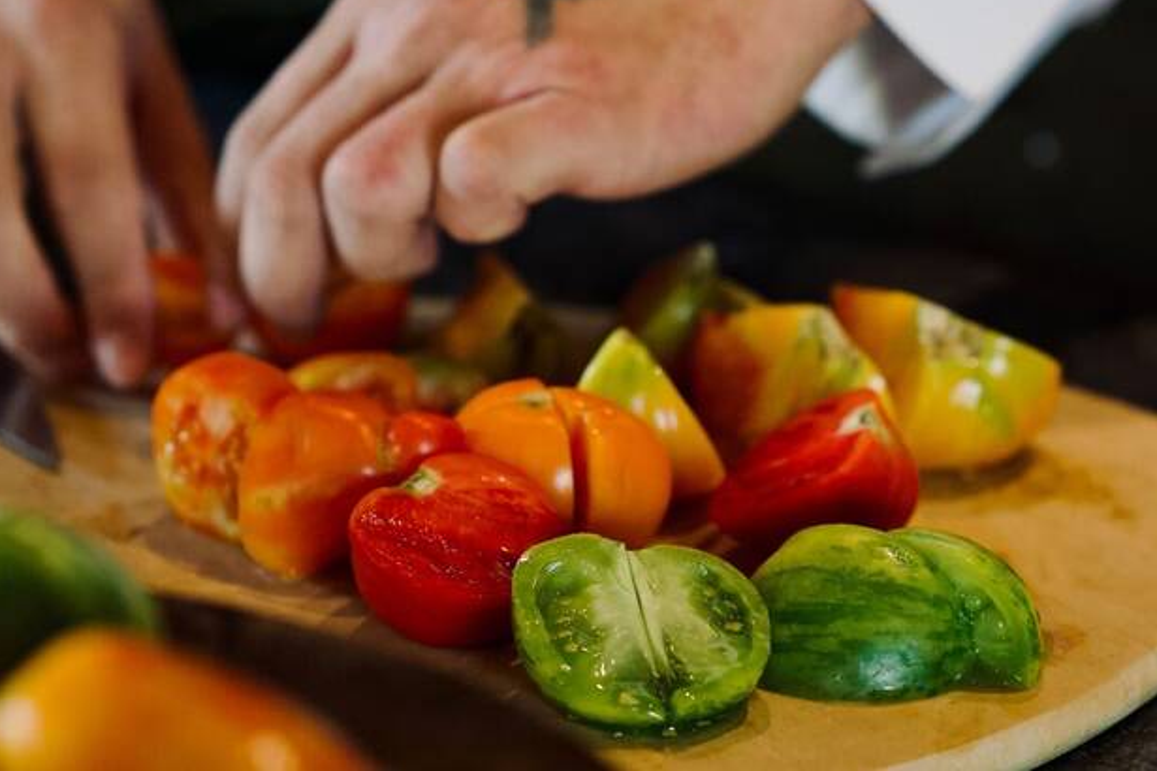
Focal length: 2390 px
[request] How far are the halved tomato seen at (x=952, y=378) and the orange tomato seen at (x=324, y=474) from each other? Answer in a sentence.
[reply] It comes to 189 millimeters.
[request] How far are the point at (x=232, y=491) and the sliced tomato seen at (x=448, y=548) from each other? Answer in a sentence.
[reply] It comes to 85 millimeters.
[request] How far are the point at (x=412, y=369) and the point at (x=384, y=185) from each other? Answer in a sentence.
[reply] It comes to 55 millimeters.
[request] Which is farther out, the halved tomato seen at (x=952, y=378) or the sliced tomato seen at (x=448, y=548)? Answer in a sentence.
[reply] The more distant is the halved tomato.
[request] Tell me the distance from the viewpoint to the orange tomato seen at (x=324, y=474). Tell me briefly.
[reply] Around 611 millimeters.
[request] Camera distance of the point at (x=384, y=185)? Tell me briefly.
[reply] Looks like 672 millimeters.
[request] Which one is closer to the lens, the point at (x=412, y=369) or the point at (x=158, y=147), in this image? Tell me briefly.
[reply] The point at (x=412, y=369), I think.
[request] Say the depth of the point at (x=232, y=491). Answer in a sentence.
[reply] The camera is 636 millimeters from the point at (x=232, y=491).
